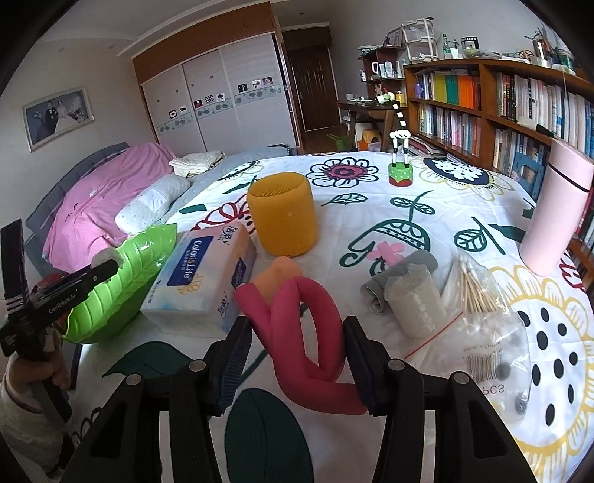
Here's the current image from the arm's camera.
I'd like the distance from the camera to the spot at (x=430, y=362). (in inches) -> 5.7 in.
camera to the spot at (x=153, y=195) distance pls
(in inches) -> 51.5 in.
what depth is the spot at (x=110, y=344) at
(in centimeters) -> 21.0 cm.
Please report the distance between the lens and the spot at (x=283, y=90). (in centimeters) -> 265.9 cm.
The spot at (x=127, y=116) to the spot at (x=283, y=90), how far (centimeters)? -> 238.7 cm.
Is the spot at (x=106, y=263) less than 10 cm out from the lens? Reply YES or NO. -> NO.
